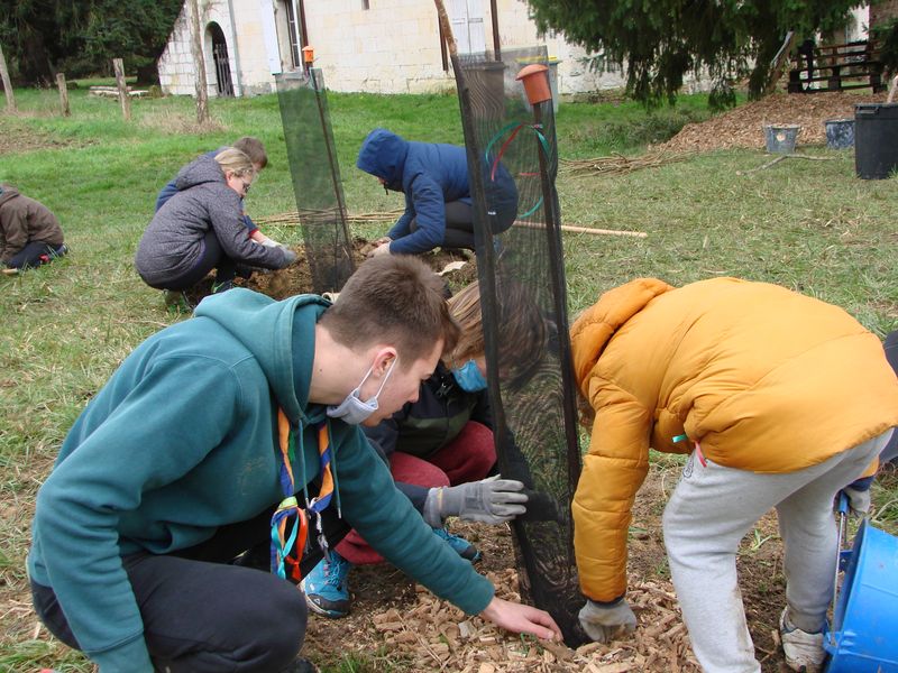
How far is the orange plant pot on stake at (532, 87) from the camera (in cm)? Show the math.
Opposite edges: (534, 63), (534, 105)
Real span ≈ 9.4 cm
Span in the image = 105 - 63 = 42 px
Focal length ≈ 880 px
Distance = focal length * real span / span in the image = 880 * 9.4 / 42 = 197.0 cm
